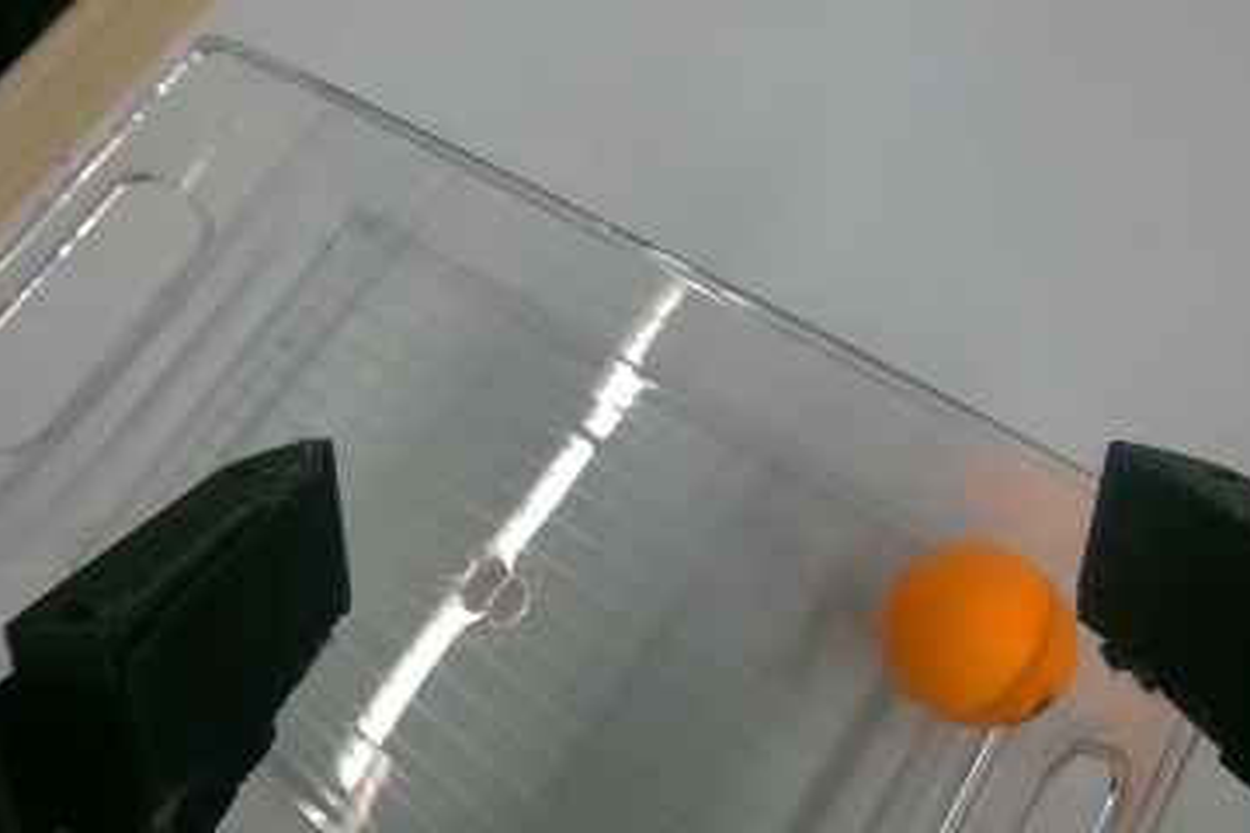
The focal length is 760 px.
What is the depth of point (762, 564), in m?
0.207
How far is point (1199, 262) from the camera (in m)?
0.217
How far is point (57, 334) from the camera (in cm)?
27.2
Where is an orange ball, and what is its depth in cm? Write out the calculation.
Location: (973, 629)
Endpoints: (880, 635), (1074, 635)
Size in pixels = 1074 - 880 = 194 px
True size: about 4.0 cm
Distance = focal length * true size / size in pixels = 760 * 4.0 / 194 = 15.7 cm
